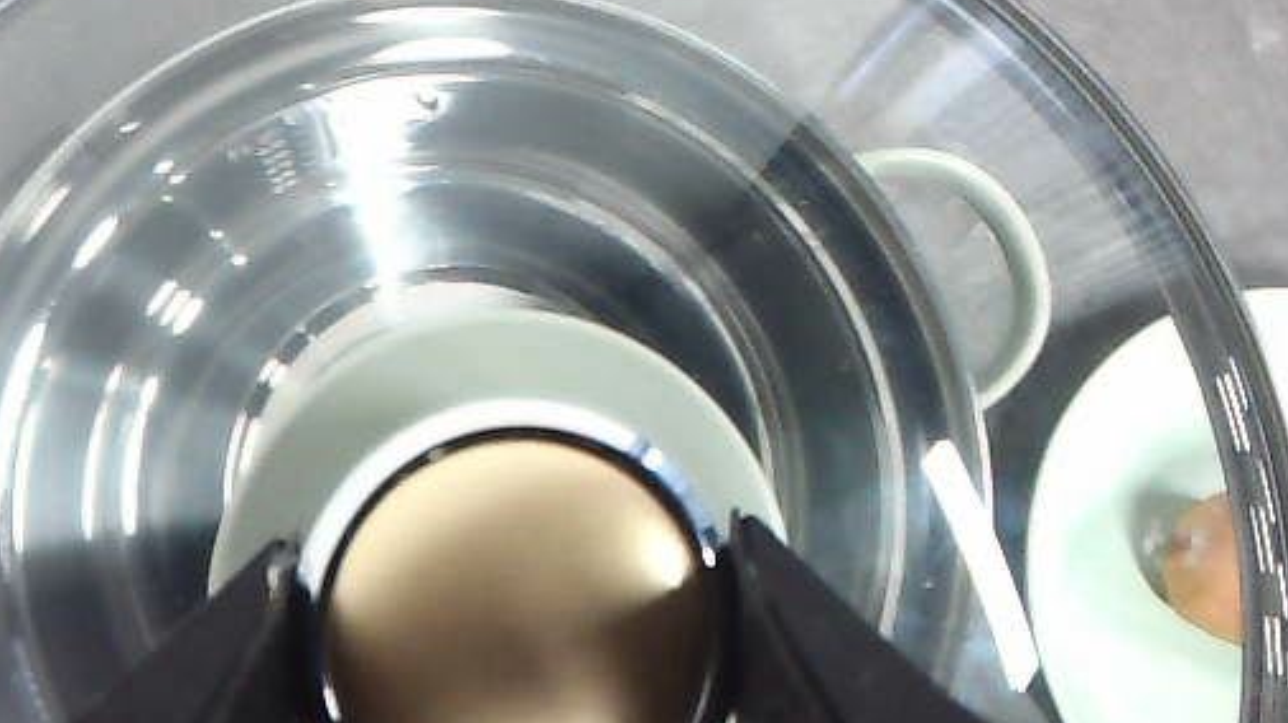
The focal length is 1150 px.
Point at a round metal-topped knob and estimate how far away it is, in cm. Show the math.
Location: (518, 604)
Endpoints: (322, 641), (716, 641)
Size in the image = 716 - 322 = 394 px
Physical size ≈ 3.9 cm
Depth = focal length × physical size / size in the image = 1150 × 3.9 / 394 = 11.4 cm
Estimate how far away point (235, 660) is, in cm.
9.6
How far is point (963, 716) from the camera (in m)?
0.088
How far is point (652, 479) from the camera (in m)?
0.120
